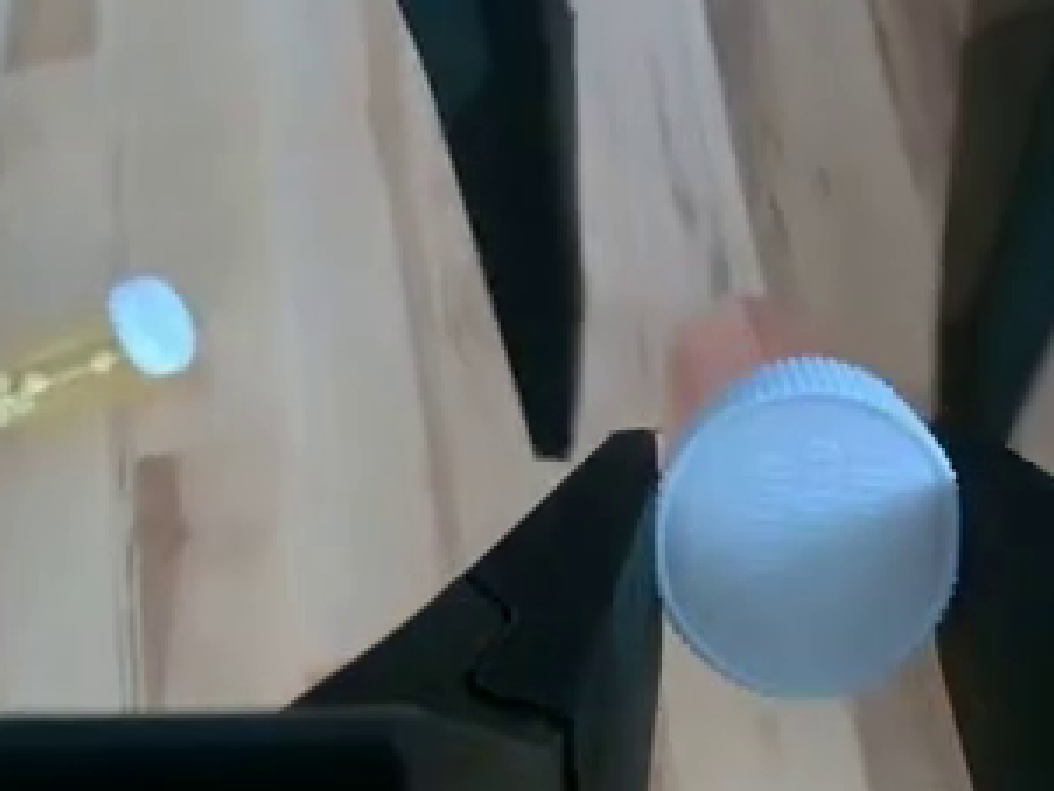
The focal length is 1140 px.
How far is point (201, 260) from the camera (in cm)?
31.8
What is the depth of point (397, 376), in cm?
30.2
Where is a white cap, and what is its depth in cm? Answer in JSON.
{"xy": [152, 316], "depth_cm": 29.8}
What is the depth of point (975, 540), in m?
0.086
